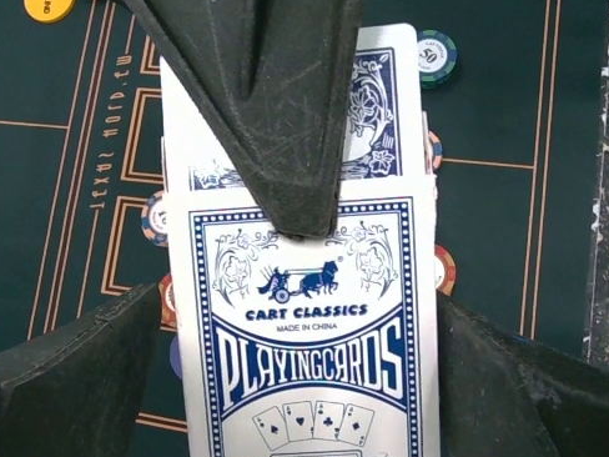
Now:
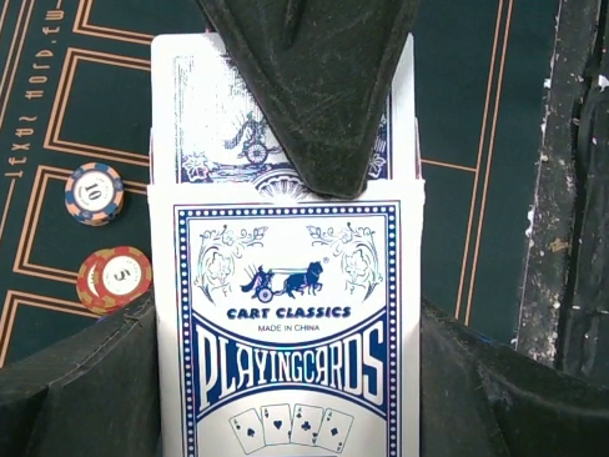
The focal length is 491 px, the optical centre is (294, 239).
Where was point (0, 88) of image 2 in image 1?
[82, 130]
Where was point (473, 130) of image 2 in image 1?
[528, 127]
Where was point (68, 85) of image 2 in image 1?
[138, 122]
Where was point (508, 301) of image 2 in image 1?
[577, 298]
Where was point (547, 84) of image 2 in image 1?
[605, 72]
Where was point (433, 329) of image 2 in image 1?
[465, 328]
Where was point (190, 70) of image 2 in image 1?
hidden
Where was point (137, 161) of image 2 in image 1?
hidden
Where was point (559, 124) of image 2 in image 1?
out of view
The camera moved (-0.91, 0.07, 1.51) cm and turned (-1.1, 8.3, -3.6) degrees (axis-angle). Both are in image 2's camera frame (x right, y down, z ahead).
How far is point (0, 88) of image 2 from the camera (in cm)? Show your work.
In image 1: (82, 130)
Lens distortion: small
Without the rotation = (82, 130) rotated by (1.1, -8.3, 3.6) degrees = (-2, 95)
Disparity in y = 95 - 88 = 7 px, too small to triangulate
Depth by eye ~ 36.0 cm
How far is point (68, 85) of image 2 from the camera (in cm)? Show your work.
In image 1: (138, 122)
Lens distortion: small
Without the rotation = (138, 122) rotated by (1.1, -8.3, 3.6) degrees = (63, 92)
Disparity in y = 92 - 85 = 7 px, too small to triangulate
Depth by eye ~ 36.0 cm
